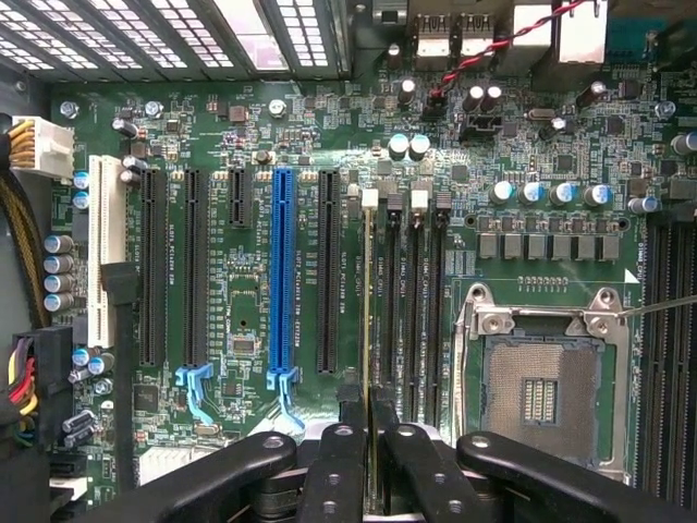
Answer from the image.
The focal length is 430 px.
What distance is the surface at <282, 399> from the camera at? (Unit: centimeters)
That's 18.5 centimeters.
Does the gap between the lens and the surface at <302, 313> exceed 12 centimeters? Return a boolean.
True
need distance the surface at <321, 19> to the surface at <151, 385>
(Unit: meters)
They're about 0.175 meters apart.
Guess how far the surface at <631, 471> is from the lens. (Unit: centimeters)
About 19.0 centimeters from the camera.
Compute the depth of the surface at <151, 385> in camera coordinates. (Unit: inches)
Approximately 8.1 inches.
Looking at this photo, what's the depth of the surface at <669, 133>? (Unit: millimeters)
Roughly 187 millimeters from the viewpoint.
